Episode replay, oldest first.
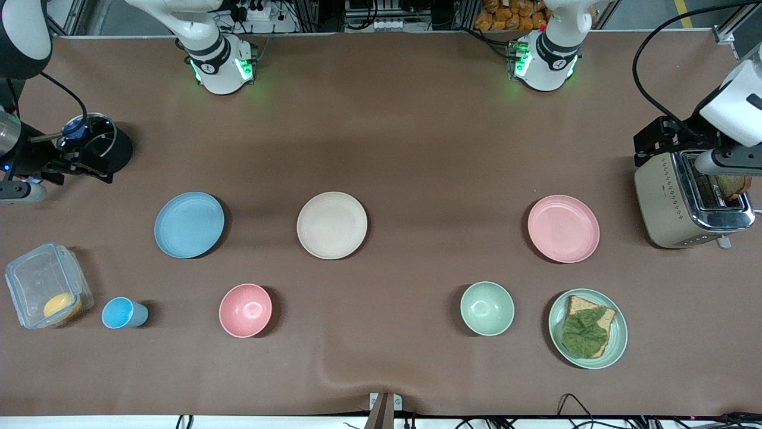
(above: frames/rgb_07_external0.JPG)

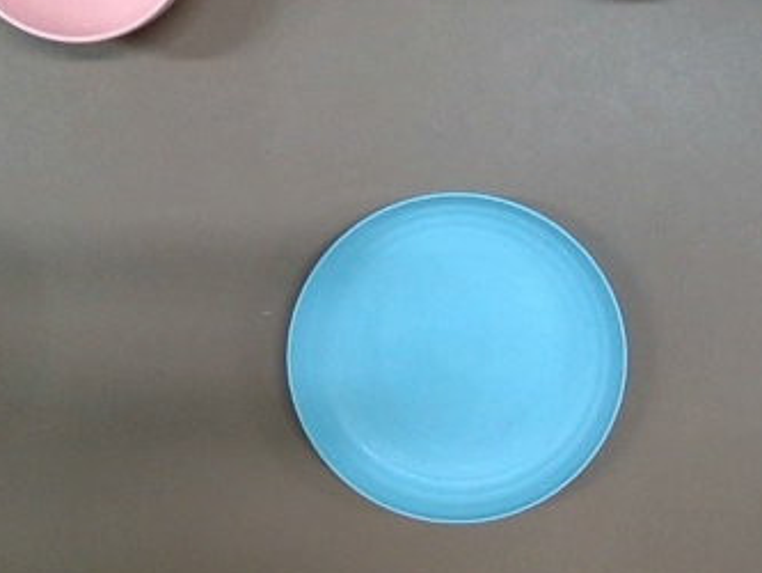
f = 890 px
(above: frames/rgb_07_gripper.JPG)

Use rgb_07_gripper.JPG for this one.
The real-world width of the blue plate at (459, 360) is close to 0.20 m.
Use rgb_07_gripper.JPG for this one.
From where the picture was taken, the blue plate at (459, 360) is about 0.54 m away.
